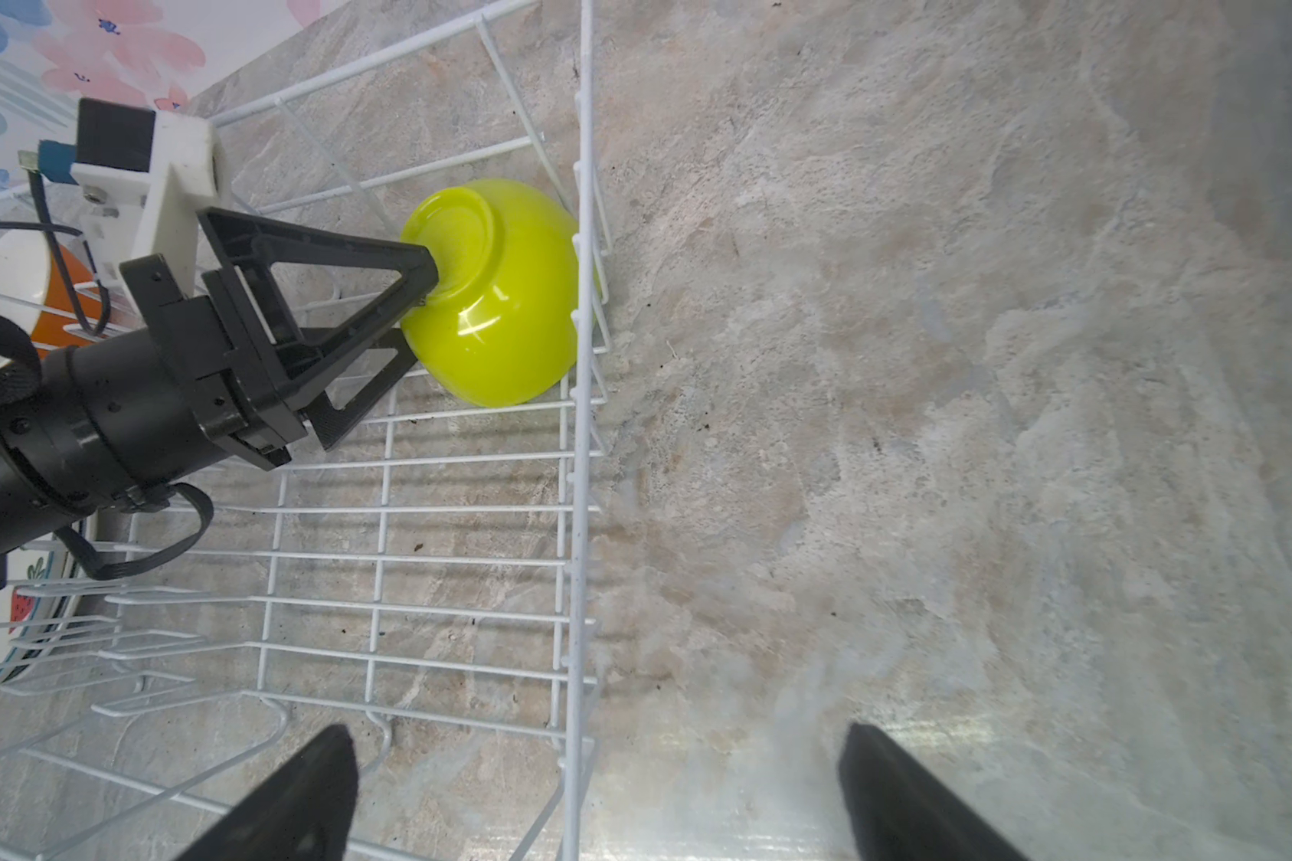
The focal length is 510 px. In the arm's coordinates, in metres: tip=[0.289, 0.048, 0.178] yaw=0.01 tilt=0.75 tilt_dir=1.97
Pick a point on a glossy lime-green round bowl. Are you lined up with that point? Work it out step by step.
Glossy lime-green round bowl: at (493, 336)
Spot straight below the gripper: (710, 645)
Gap right in the picture ≈ -0.082 m
Gap up in the picture ≈ 0.132 m
Picture right, in the arm's axes = (cos(yaw), sin(yaw)) = (cos(0.01), sin(0.01)) = (1.000, 0.010)
Picture up, in the arm's axes = (-sin(yaw), cos(yaw)) = (-0.010, 1.000)
Move = gap right × picture right + gap up × picture up = -0.082 × (1.000, 0.010) + 0.132 × (-0.010, 1.000) = (-0.083, 0.131) m
New position = tip + move = (0.289, 0.048) + (-0.083, 0.131) = (0.206, 0.179) m
Length of the move = √((-0.083)² + 0.131²) = 0.155 m
Lined up (within 0.02 m)? 0.155 ≥ 0.02, so no
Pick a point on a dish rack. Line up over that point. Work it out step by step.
Dish rack: at (304, 623)
Spot straight below the gripper: (710, 645)
Gap right in the picture ≈ -0.258 m
Gap up in the picture ≈ 0.005 m
Picture right, in the arm's axes = (cos(yaw), sin(yaw)) = (cos(0.01), sin(0.01)) = (1.000, 0.010)
Picture up, in the arm's axes = (-sin(yaw), cos(yaw)) = (-0.010, 1.000)
Move = gap right × picture right + gap up × picture up = -0.258 × (1.000, 0.010) + 0.005 × (-0.010, 1.000) = (-0.258, 0.002) m
New position = tip + move = (0.289, 0.048) + (-0.258, 0.002) = (0.031, 0.050) m
Length of the move = √((-0.258)² + 0.002²) = 0.258 m
Lined up already (within 0.02 m)? 0.258 ≥ 0.02, so no
